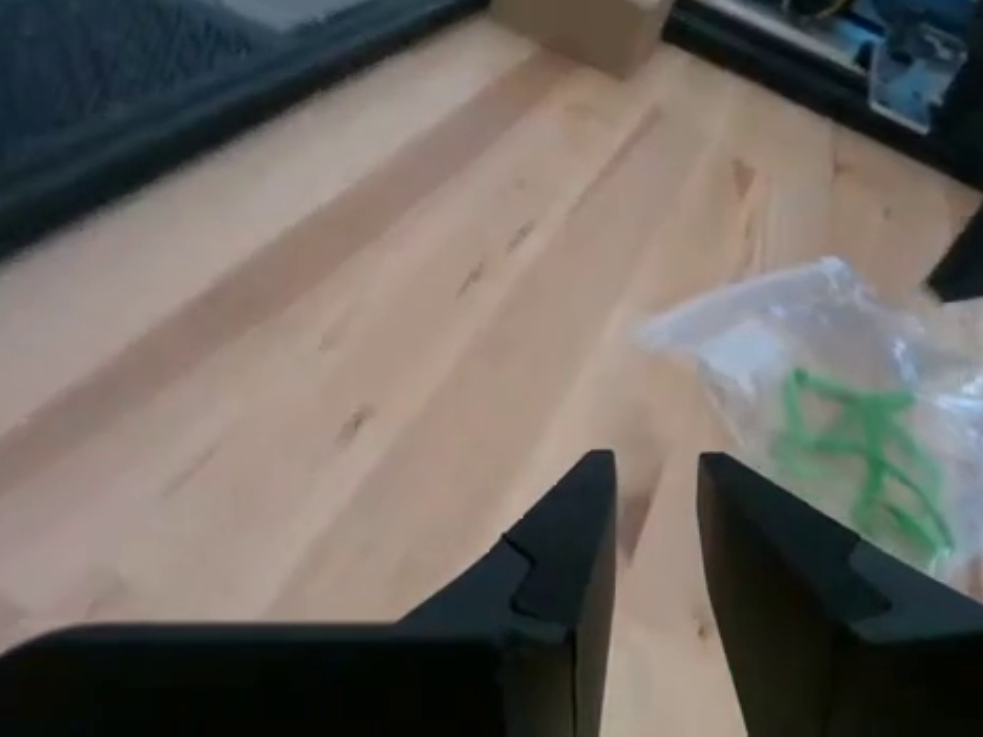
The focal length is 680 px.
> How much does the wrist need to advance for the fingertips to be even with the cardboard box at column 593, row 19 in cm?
40.3cm
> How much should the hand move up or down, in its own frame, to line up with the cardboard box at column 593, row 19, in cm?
11.8cm up
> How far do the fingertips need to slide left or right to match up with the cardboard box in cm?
1.3cm left
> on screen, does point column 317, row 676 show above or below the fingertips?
below
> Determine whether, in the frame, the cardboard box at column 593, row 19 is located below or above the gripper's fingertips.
above
